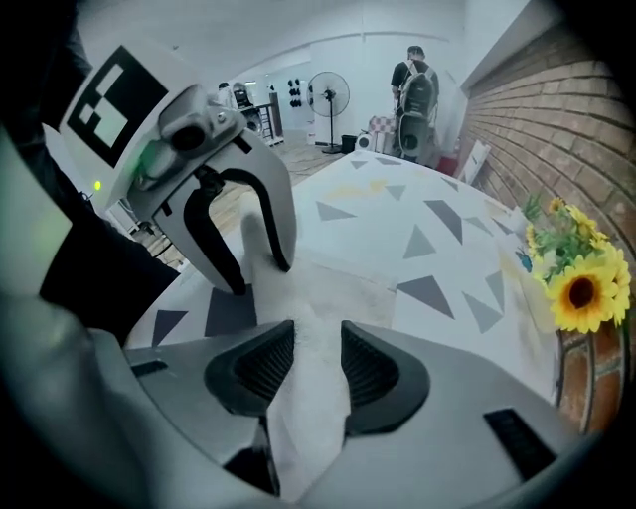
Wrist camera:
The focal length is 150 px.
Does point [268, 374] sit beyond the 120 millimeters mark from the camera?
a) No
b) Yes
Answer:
a)
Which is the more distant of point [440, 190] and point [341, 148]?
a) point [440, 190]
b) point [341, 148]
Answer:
b)
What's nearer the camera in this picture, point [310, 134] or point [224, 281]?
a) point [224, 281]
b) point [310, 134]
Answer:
a)
